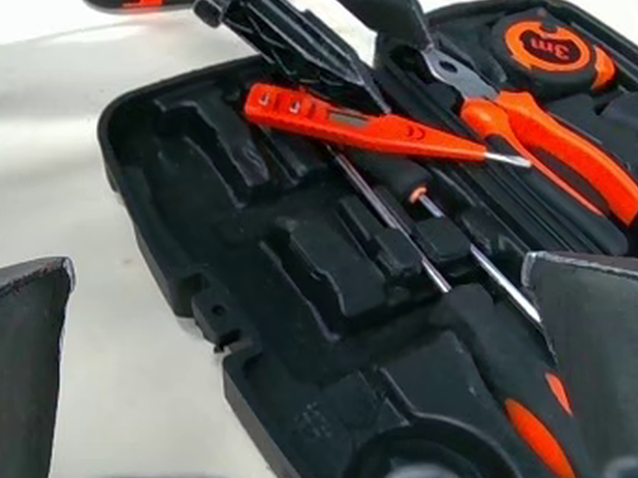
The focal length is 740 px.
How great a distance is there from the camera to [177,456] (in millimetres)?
235

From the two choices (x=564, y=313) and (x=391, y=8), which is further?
(x=391, y=8)

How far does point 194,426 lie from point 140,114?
0.453ft

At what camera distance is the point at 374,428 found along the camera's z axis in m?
0.236

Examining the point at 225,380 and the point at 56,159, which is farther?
the point at 56,159

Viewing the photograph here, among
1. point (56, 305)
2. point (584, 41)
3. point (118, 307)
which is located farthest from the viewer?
point (584, 41)

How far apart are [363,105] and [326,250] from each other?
3.10 inches

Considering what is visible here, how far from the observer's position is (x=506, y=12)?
0.412 meters

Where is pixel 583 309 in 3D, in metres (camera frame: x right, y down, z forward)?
(0.031, 0.008, 0.089)

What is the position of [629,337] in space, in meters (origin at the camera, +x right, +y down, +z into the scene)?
(0.032, 0.010, 0.079)

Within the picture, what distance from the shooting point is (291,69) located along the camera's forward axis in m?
0.320

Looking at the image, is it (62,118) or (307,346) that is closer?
(307,346)

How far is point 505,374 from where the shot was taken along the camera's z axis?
0.254 m

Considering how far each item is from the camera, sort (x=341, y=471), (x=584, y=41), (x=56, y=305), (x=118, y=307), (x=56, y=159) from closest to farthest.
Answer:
(x=56, y=305) → (x=341, y=471) → (x=118, y=307) → (x=56, y=159) → (x=584, y=41)

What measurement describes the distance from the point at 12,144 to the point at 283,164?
0.400ft

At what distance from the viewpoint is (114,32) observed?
1.259 ft

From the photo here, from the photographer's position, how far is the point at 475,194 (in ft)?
1.021

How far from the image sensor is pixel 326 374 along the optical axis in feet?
0.819

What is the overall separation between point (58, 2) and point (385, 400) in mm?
288

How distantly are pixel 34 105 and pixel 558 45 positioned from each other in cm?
26.5

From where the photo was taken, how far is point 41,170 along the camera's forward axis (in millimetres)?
310

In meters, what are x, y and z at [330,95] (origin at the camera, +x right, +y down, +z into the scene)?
(0.005, -0.062, 0.322)

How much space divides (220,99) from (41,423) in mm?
256
